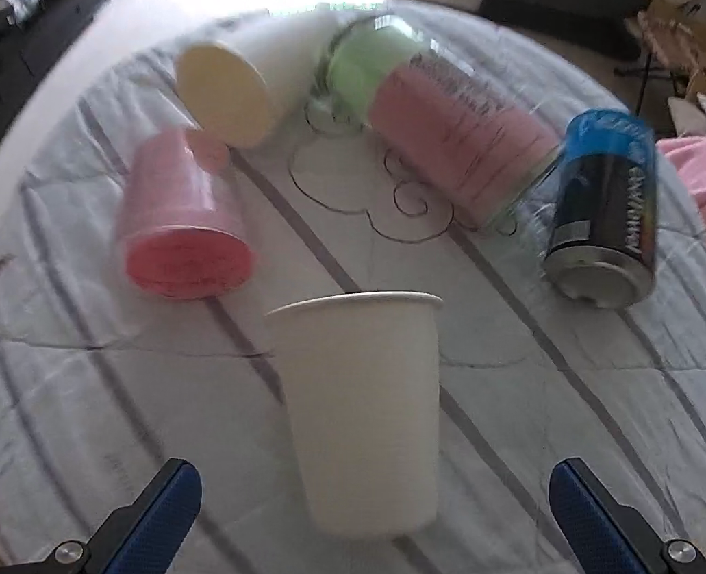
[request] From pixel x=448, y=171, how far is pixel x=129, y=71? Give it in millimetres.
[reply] 247
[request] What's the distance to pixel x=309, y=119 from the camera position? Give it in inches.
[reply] 9.7
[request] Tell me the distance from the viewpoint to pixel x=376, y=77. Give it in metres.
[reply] 0.200
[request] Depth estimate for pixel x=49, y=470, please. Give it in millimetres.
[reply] 164
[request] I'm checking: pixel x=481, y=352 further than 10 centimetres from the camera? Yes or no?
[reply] yes
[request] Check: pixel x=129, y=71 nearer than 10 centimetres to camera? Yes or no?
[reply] no
